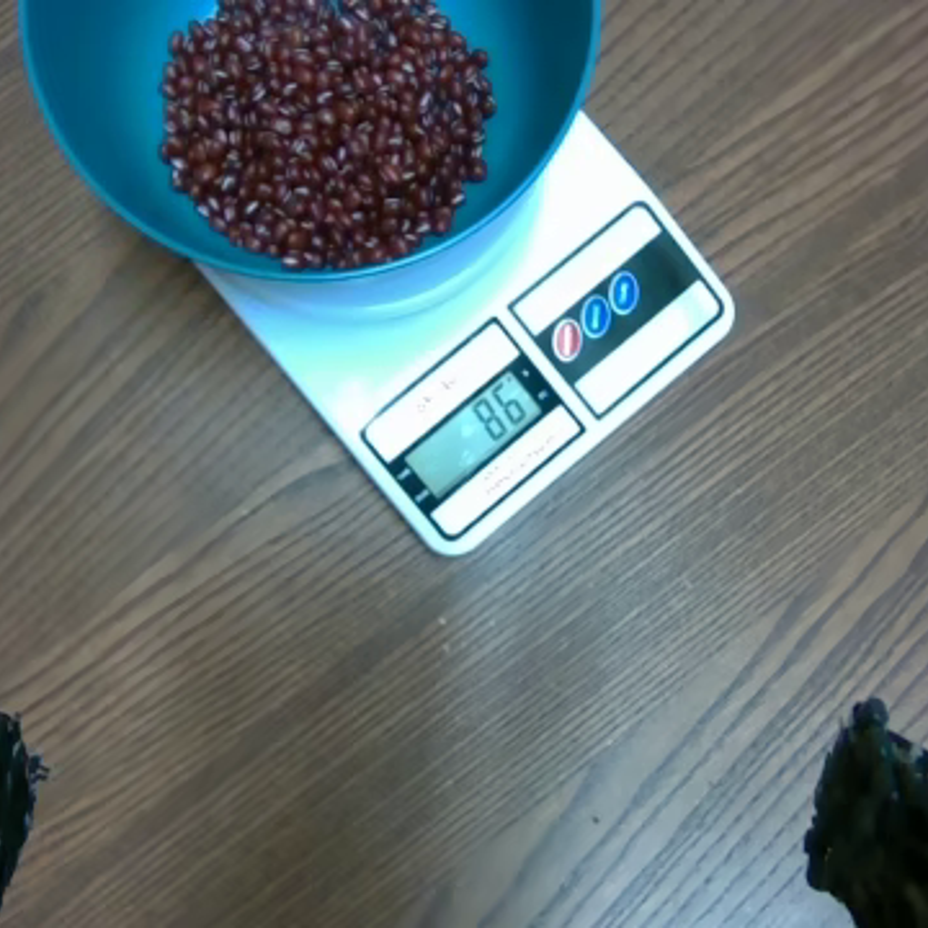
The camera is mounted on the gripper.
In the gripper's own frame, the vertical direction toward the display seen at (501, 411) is down.
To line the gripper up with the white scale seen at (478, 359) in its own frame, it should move 1.5 centimetres to the right and 3.0 centimetres down.
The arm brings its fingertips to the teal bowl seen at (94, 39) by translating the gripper 10.8 centimetres to the left, 7.8 centimetres up and 22.2 centimetres forward.
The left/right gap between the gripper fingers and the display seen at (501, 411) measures 2.3 centimetres to the right.
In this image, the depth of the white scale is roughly 31.4 centimetres.
